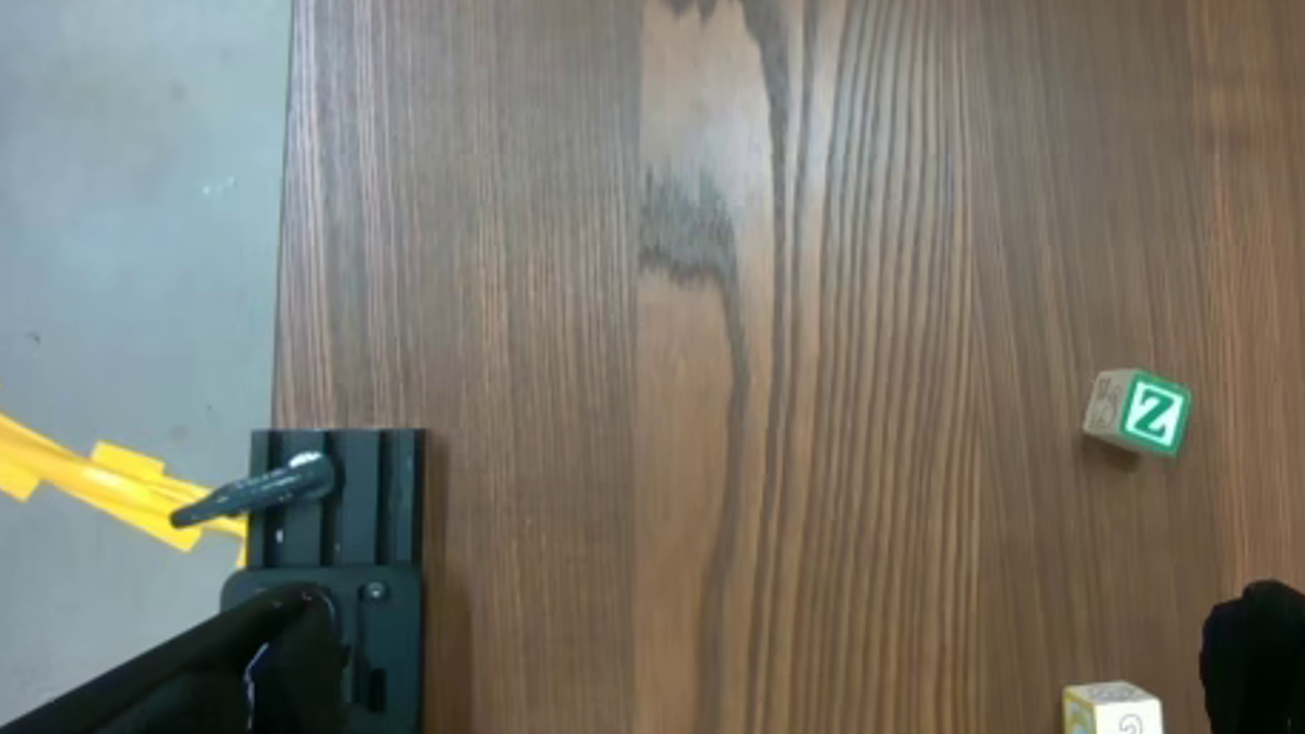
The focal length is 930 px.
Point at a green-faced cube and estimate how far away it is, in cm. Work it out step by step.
Pixel: (1137, 415)
Endpoints: (1091, 396), (1184, 424)
Size in pixels = sqrt((1184 - 1091)^2 + (424 - 396)^2) = 97 px
Real size: about 4.0 cm
Distance from the camera = focal length * real size / size in pixels = 930 * 4.0 / 97 = 38.4 cm
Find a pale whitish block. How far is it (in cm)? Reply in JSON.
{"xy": [1112, 712], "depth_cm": 38.0}
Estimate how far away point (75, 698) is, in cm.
6.8
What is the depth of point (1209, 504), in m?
0.43
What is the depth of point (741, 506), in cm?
39.4
